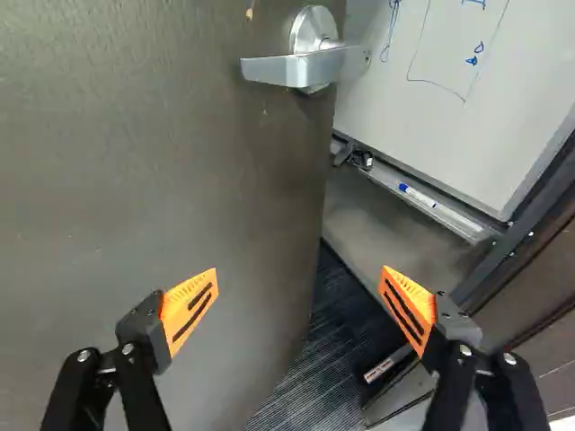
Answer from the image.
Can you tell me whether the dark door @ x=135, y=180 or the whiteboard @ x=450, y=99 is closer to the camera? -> the dark door
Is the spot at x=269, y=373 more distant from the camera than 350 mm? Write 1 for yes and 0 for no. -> 1
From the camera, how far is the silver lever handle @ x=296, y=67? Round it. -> 17 cm
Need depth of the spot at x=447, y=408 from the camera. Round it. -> 8 cm
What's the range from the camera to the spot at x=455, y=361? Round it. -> 10 cm
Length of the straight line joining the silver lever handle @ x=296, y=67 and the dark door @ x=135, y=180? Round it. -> 16 cm
